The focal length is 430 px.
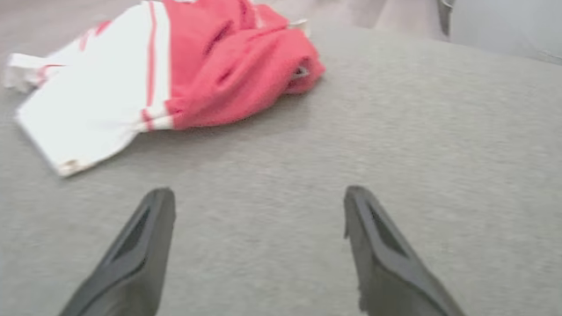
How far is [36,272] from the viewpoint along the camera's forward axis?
176mm

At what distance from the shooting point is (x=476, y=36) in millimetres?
929

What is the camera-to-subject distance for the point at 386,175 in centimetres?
23.6

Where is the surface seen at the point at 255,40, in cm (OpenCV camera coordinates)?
(-1.6, -7.5, 27.8)

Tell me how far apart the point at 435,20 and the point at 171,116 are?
6.382 feet

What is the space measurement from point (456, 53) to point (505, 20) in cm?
47.5

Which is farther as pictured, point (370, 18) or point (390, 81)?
point (370, 18)

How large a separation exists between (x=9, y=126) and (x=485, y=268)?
0.886ft

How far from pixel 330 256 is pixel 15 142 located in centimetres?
18.9

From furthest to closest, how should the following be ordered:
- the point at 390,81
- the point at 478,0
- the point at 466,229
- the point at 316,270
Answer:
the point at 478,0 > the point at 390,81 > the point at 466,229 > the point at 316,270

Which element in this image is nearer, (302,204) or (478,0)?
(302,204)

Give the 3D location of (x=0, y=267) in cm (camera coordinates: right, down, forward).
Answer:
(-12.1, 4.7, 17.7)

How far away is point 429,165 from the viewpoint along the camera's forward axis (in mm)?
246

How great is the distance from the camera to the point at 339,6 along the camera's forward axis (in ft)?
6.391

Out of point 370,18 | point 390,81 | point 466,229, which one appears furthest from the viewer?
point 370,18

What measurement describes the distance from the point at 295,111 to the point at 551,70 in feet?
0.875

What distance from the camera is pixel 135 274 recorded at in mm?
77

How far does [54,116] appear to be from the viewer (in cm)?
24.2

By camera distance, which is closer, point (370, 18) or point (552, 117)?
point (552, 117)

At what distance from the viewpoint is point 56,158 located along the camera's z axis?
0.720 feet

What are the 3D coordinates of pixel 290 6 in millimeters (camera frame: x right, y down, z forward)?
(42, -643, 1850)

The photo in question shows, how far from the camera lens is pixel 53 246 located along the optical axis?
0.608ft

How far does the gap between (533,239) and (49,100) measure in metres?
0.272
